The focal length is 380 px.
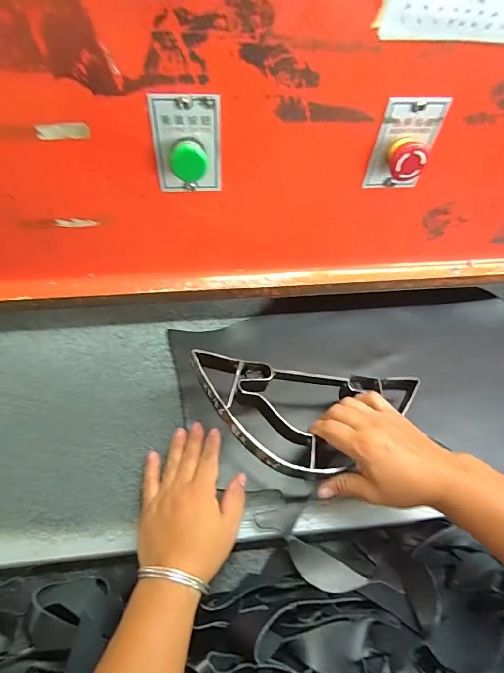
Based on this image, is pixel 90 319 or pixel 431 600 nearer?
pixel 431 600

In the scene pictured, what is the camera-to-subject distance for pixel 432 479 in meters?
0.33

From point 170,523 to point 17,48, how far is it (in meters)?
0.40

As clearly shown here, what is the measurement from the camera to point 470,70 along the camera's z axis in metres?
0.33

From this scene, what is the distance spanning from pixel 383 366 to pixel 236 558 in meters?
0.30

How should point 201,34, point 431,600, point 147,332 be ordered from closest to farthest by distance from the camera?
point 201,34
point 431,600
point 147,332

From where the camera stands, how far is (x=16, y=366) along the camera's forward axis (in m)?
0.48

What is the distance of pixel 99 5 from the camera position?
0.27m

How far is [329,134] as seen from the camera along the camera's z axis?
1.208 feet

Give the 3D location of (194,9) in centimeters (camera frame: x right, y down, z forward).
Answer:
(-4.1, -23.4, 27.8)

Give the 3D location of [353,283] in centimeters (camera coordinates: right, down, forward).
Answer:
(13.4, -6.9, 50.2)

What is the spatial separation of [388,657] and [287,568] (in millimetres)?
114

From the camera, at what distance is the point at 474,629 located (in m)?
0.35

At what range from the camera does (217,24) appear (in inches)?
11.30

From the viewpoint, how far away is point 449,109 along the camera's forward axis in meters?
0.36

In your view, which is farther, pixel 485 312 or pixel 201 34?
pixel 485 312

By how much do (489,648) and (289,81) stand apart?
542 millimetres

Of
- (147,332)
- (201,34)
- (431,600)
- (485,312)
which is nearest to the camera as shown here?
(201,34)

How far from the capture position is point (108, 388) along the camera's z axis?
0.47 m

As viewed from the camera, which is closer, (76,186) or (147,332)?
(76,186)

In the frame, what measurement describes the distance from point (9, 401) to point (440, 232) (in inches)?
22.42

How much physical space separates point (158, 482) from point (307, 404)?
0.22m

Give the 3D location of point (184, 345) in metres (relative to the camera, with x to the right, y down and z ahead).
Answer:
(-0.090, 0.012, 0.511)
